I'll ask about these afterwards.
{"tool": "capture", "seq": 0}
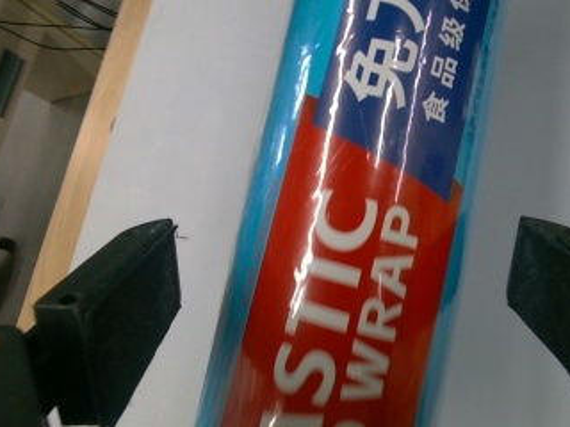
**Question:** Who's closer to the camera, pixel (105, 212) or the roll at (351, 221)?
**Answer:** the roll at (351, 221)

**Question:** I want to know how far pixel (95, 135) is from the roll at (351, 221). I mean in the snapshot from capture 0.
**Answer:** 41.5 centimetres

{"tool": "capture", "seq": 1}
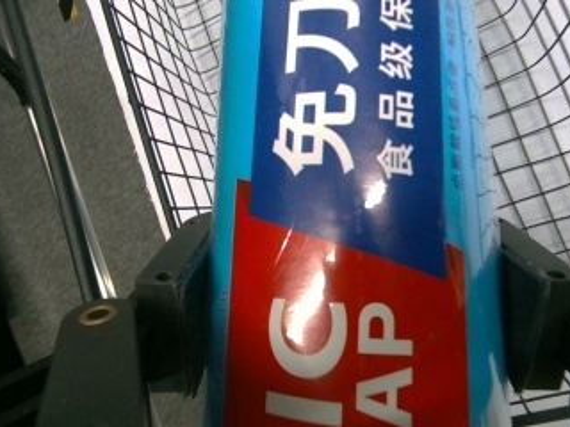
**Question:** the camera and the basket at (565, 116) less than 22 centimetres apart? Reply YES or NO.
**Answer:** YES

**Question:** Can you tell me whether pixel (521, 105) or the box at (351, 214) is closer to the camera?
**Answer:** the box at (351, 214)

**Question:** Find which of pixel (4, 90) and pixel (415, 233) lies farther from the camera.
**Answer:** pixel (4, 90)

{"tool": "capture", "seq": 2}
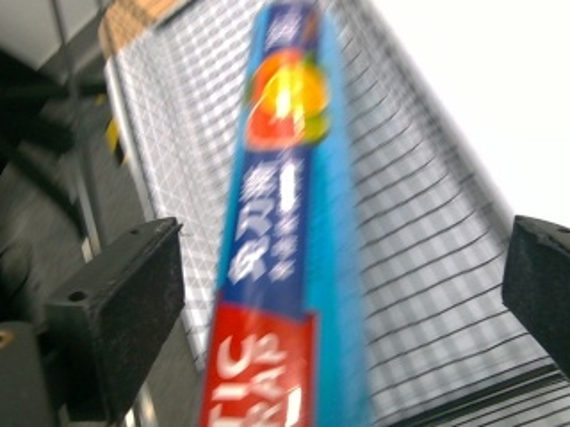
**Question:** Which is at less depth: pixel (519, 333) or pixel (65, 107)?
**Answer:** pixel (519, 333)

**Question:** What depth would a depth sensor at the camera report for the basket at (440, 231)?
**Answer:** 21.3 centimetres

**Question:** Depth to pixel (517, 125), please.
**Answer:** 21.1 centimetres

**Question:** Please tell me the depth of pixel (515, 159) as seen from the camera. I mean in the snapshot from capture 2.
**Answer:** 20.8 centimetres

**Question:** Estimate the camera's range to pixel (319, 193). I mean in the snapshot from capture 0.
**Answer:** 9.5 centimetres

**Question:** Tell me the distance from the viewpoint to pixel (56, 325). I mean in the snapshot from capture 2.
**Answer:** 6.3 centimetres

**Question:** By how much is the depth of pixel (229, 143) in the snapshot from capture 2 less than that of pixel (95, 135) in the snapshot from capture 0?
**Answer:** 14.1 centimetres

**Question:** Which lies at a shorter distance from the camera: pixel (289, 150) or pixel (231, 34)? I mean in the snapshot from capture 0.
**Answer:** pixel (289, 150)

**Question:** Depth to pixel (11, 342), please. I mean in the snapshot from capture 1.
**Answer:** 113.3 centimetres

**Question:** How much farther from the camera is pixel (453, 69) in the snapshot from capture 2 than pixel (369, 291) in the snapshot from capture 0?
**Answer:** 14.0 centimetres

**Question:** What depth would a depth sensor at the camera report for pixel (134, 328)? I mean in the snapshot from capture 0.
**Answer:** 7.6 centimetres

